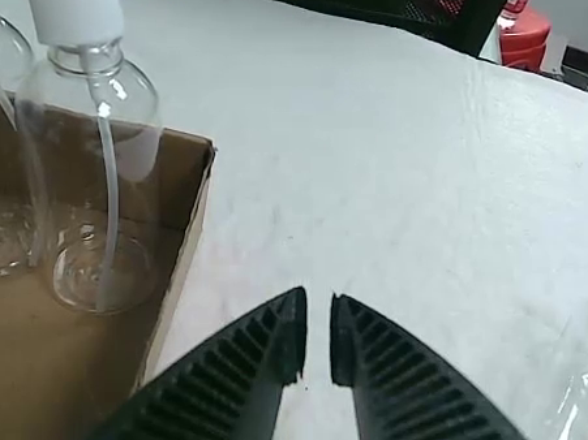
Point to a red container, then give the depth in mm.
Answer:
(524, 35), 1253 mm

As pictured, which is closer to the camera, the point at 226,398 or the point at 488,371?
the point at 226,398

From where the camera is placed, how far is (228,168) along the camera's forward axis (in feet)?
0.98

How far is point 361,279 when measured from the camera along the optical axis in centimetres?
26.4

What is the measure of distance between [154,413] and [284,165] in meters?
0.22

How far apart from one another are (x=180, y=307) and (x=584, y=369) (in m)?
0.17

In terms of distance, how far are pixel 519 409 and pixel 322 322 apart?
0.284 ft

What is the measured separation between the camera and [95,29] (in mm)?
154

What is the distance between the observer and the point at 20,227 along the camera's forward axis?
9.41 inches

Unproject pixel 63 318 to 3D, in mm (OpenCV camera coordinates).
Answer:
(-84, 36, 224)

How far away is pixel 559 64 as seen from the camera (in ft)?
6.44

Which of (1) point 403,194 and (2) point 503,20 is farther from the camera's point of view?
(2) point 503,20

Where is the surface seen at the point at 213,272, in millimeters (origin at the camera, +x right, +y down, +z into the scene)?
(-34, 22, 252)

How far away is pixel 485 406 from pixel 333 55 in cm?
33.5

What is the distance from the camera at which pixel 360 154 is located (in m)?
0.33

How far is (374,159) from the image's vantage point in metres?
0.33

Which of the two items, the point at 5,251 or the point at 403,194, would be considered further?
the point at 403,194

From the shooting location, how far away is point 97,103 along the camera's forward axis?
0.17m
